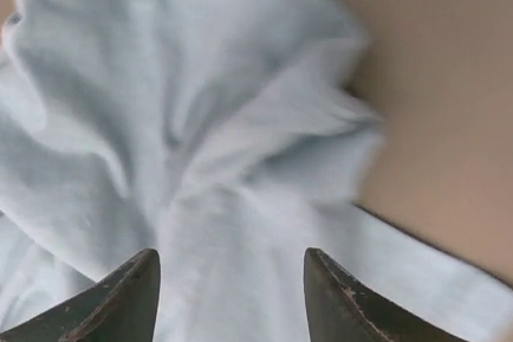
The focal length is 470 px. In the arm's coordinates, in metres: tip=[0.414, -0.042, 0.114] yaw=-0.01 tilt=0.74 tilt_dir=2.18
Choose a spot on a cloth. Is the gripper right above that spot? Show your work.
Cloth: at (219, 179)
Spot straight below the gripper: (321, 187)
Offset right in the image: about -0.056 m
Offset up in the image: about -0.003 m
Image right, in the arm's axes = (cos(yaw), sin(yaw)) = (cos(-0.01), sin(-0.01)) = (1.000, -0.010)
Image up, in the arm's axes = (-sin(yaw), cos(yaw)) = (0.010, 1.000)
Move = offset right * image right + offset up * image up = -0.056 * (1.000, -0.010) + (-0.003) * (0.010, 1.000) = (-0.056, -0.002) m
New position = tip + move = (0.414, -0.042) + (-0.056, -0.002) = (0.358, -0.044) m
Length of the move = sqrt((-0.056)^2 + (-0.002)^2) = 0.056 m
Lined up (within 0.02 m)? 0.056 >= 0.02, so no
